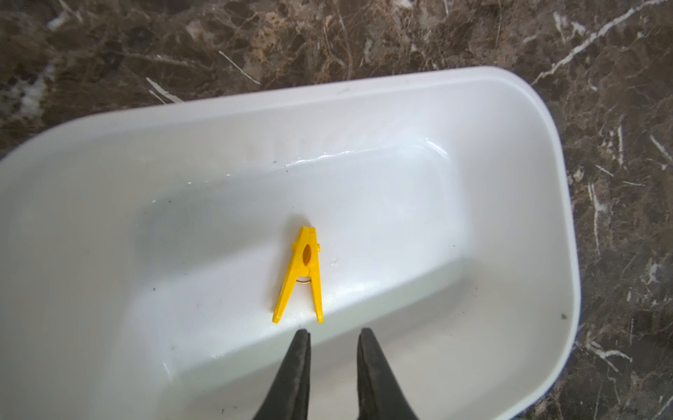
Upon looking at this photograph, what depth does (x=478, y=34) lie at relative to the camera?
19.1 cm

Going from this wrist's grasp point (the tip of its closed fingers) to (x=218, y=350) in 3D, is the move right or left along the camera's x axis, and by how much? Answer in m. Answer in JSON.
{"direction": "left", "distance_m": 0.067}

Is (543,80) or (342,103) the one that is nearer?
(342,103)

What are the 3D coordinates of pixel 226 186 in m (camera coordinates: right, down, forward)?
(-0.062, -0.013, 0.136)

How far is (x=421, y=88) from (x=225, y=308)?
5.88 inches

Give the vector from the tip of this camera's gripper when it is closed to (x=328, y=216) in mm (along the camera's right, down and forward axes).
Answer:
(-3, -47, 59)

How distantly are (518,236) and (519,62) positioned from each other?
15.2cm

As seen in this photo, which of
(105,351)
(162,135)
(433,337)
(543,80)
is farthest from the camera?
(543,80)

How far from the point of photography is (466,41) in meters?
0.188

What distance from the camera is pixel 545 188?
0.438 feet

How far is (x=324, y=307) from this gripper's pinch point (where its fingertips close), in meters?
0.061

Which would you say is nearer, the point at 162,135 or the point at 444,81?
the point at 162,135

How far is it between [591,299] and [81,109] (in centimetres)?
43.1

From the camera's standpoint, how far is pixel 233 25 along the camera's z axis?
0.459ft

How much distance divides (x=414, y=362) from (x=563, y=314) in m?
0.090

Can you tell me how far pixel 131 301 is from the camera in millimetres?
121

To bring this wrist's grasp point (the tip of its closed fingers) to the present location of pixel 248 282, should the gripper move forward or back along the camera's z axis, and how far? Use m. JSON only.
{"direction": "forward", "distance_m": 0.047}

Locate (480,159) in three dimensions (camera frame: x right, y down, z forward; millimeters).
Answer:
(99, -32, 159)

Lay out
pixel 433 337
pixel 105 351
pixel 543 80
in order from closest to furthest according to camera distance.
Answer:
1. pixel 105 351
2. pixel 433 337
3. pixel 543 80

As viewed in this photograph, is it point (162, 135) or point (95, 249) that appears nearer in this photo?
point (162, 135)

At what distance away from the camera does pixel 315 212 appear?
152 mm

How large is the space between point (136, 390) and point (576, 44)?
16.30 inches

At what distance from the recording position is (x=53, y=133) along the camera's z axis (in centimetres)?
6.7

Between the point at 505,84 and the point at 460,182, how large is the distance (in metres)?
0.074

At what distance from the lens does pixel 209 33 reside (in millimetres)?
136

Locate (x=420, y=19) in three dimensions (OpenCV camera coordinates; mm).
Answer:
(65, -133, 176)

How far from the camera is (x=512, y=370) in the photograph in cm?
13.5
